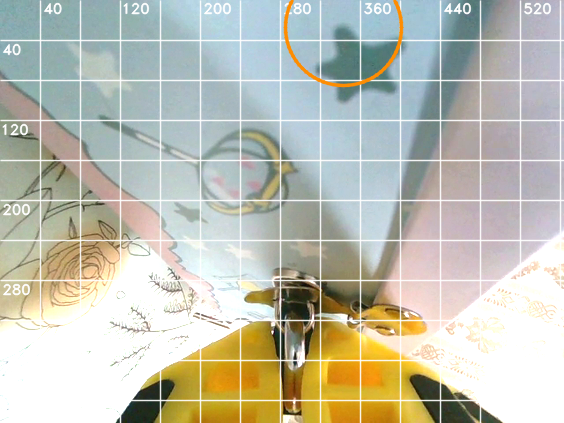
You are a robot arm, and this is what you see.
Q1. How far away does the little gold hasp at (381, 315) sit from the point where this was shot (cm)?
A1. 7.8 cm

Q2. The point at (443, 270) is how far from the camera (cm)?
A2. 6.0 cm

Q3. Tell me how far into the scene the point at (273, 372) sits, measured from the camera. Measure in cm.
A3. 6.5 cm

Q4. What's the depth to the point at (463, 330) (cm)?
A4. 61.2 cm

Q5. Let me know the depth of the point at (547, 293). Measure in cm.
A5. 57.2 cm

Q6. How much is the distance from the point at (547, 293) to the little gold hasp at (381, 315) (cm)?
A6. 65.9 cm

